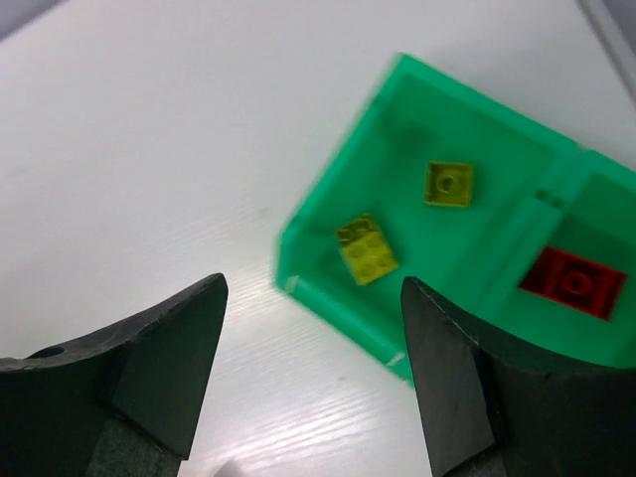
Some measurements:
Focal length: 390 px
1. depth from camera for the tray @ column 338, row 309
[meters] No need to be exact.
The camera is 0.27 m from the tray @ column 338, row 309.
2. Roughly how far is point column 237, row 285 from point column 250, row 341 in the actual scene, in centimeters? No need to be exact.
It's about 5 cm.
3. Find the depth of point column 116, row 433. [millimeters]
Its depth is about 74 mm.
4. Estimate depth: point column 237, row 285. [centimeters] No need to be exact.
It's 33 cm away.
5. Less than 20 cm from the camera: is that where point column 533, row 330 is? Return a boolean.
false
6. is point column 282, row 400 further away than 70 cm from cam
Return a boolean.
false
